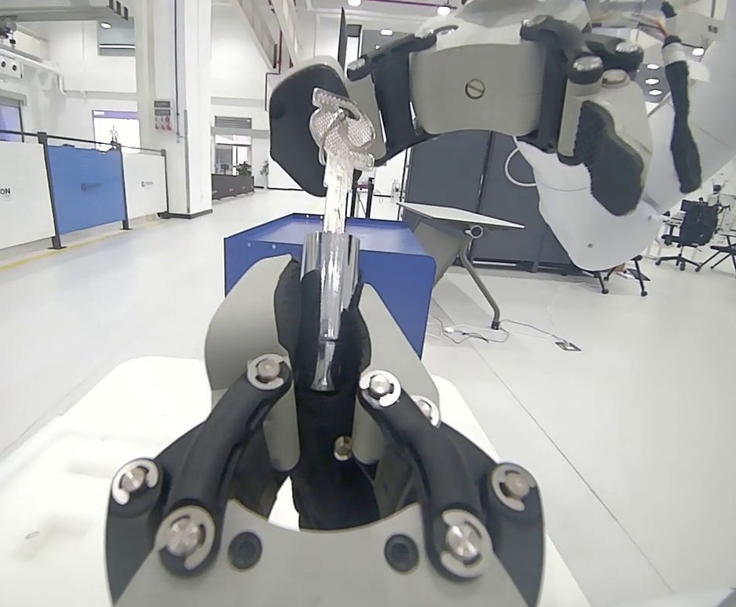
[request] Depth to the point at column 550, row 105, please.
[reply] about 14.8 cm
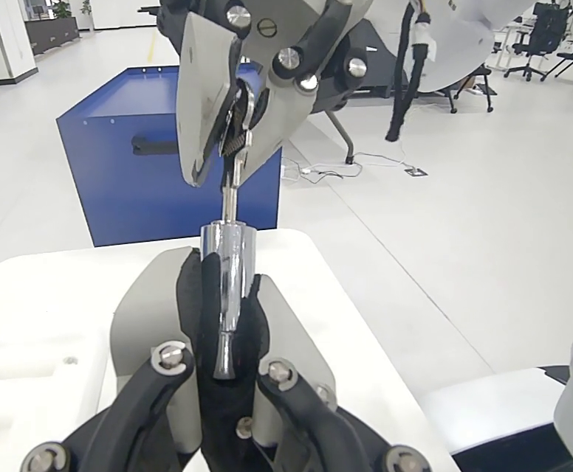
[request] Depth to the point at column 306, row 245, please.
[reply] about 68.7 cm
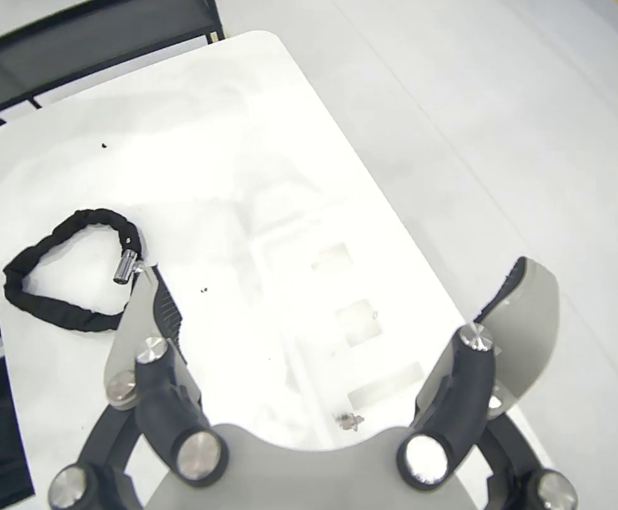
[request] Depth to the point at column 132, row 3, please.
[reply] about 99.4 cm
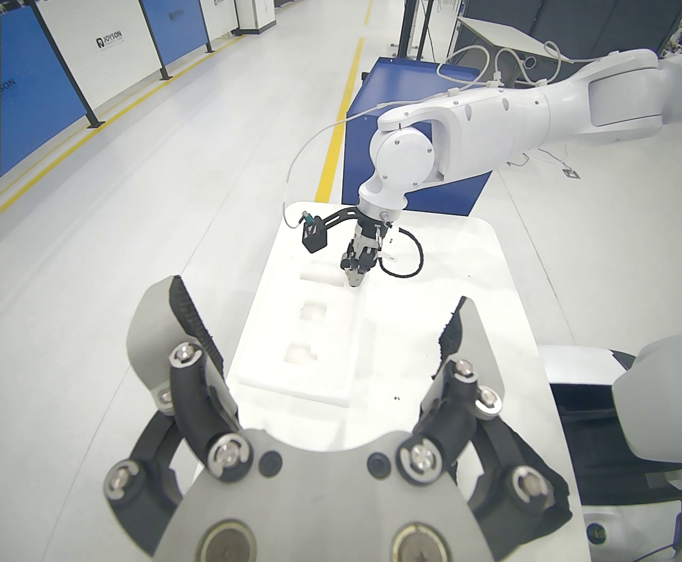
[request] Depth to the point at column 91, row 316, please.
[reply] about 124.7 cm
